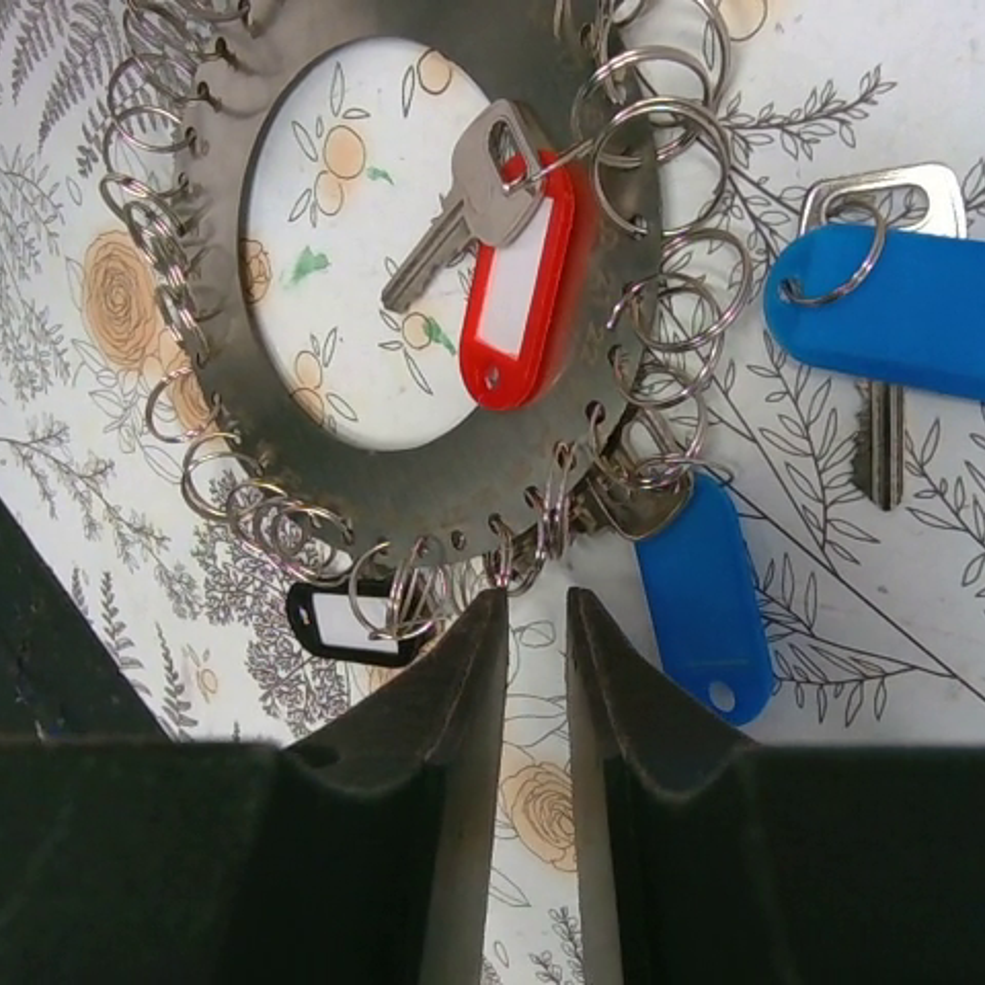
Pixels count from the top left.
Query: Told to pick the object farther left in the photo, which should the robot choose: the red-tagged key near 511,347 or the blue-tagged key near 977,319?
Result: the red-tagged key
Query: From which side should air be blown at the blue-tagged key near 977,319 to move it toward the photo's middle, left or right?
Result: right
